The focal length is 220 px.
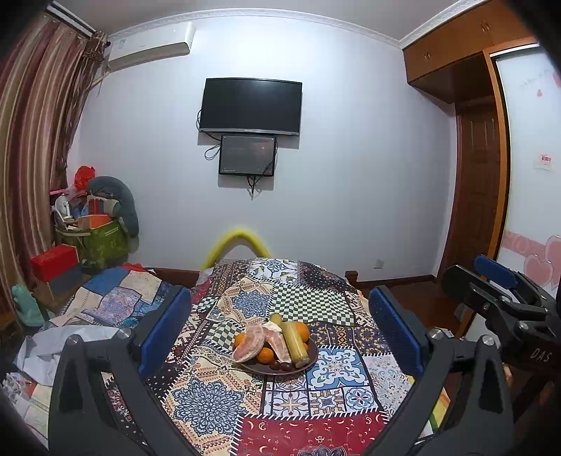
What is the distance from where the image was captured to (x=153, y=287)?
903 millimetres

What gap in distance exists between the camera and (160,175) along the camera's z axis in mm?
1446

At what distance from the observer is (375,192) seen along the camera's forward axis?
168.6cm

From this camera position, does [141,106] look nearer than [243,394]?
No

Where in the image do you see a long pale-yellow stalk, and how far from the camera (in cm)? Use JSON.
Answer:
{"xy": [296, 342], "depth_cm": 40.2}

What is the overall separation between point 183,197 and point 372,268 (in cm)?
174.7

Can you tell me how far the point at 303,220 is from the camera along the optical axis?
5.484ft

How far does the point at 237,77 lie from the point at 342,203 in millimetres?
1280

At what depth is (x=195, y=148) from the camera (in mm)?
1444

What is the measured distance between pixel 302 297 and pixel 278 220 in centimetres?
99.4

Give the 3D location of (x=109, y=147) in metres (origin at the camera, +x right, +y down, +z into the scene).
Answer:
(-1.461, -0.675, 1.315)

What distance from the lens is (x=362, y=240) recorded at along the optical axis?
70.12 inches

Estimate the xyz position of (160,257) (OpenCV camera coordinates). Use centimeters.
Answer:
(-101.3, 25.9, 159.3)

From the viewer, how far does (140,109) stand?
1.292 m

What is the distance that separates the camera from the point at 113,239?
1270mm

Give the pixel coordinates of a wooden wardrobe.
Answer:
(480, 175)

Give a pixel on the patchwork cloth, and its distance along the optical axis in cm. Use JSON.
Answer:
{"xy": [217, 403], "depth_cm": 27.0}

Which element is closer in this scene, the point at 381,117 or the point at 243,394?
the point at 243,394

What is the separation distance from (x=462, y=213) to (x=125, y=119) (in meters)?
3.222
